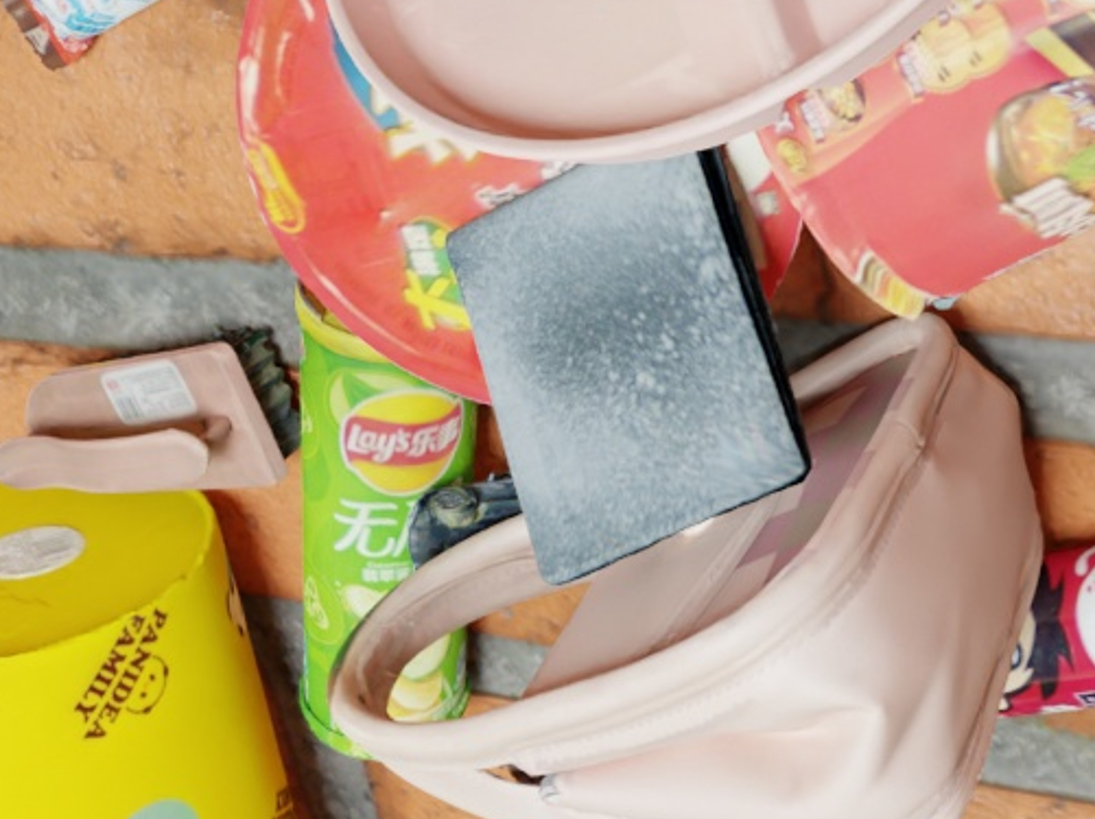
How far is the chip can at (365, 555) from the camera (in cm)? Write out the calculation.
Edges: (332, 316), (338, 753)
Actual span across the view ≈ 17.3 cm
Span in the image = √((338 − 332)² + (753 − 316)²) = 437 px
Focal length ≈ 2010 px
Distance = focal length × actual span / span in the image = 2010 × 17.3 / 437 = 79.6 cm
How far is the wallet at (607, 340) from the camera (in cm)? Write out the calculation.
Edges: (579, 165), (679, 532)
Actual span across the view ≈ 11.4 cm
Span in the image = √((679 − 579)² + (532 − 165)²) = 380 px
Distance = focal length × actual span / span in the image = 2010 × 11.4 / 380 = 60.3 cm
